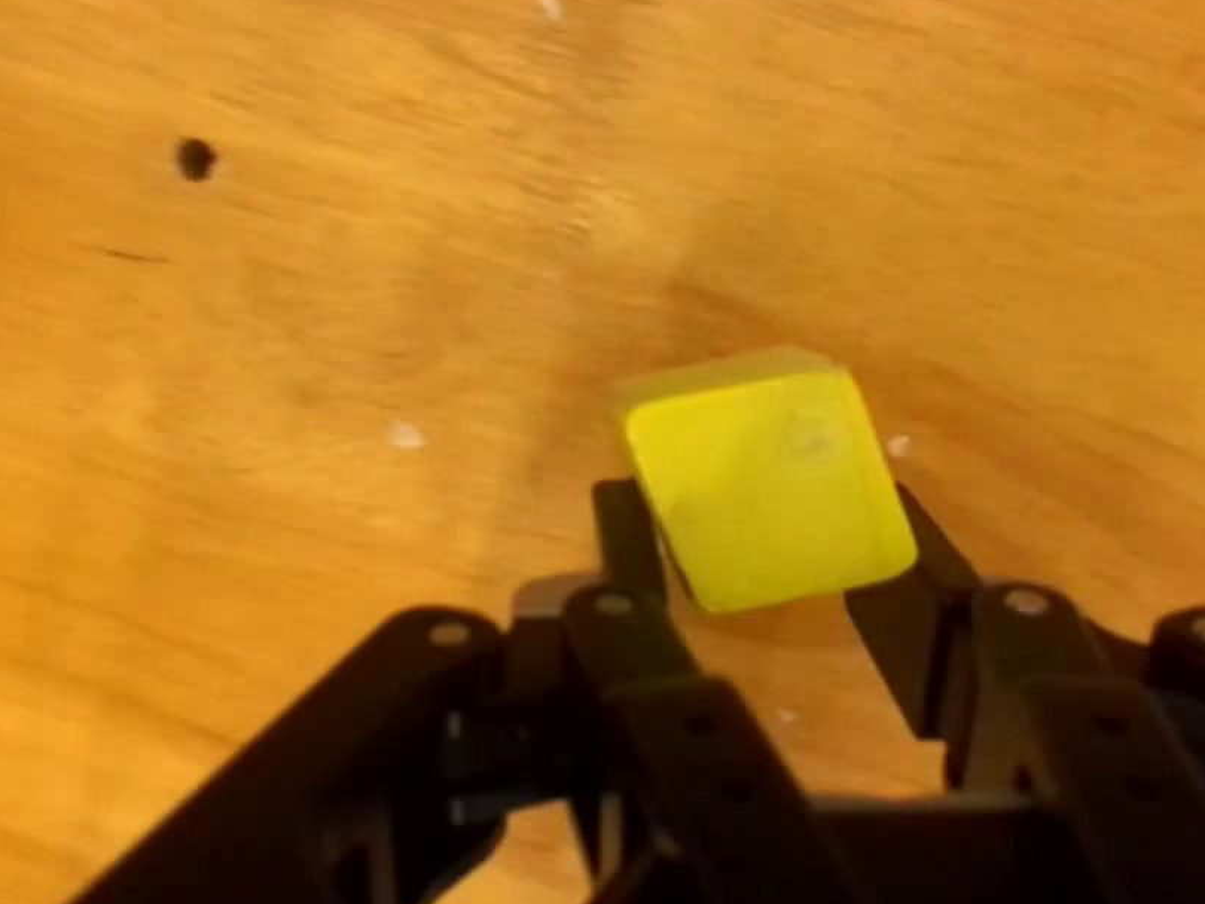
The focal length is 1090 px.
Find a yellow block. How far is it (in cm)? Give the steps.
Pixel: (762, 473)
Opposite edges: (654, 511), (877, 444)
Size in the image = √((877 − 654)² + (511 − 444)²) = 233 px
Actual size ≈ 3.0 cm
Distance = focal length × actual size ÷ size in the image = 1090 × 3.0 ÷ 233 = 14.0 cm
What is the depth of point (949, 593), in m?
0.134
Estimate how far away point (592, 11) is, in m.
0.229
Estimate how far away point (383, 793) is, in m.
0.097
